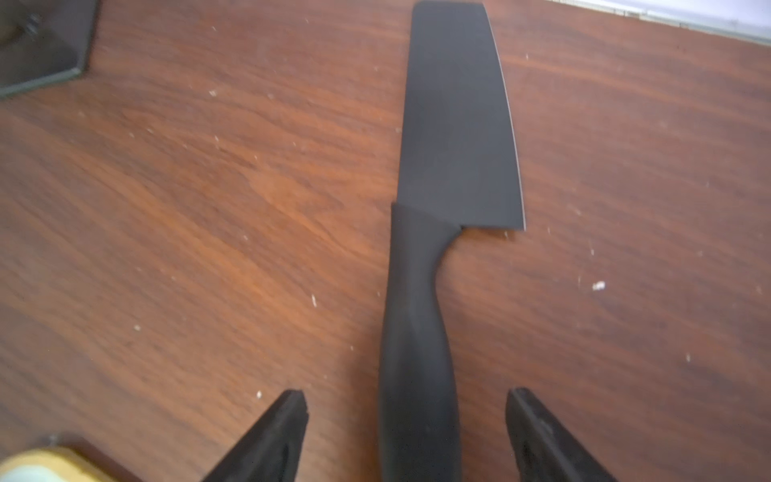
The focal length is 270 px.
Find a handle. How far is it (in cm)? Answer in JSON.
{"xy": [419, 420], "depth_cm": 9.8}
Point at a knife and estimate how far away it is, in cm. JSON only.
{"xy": [459, 168], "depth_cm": 15.5}
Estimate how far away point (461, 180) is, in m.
0.152
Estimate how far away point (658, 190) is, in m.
0.149
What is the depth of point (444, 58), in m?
0.189
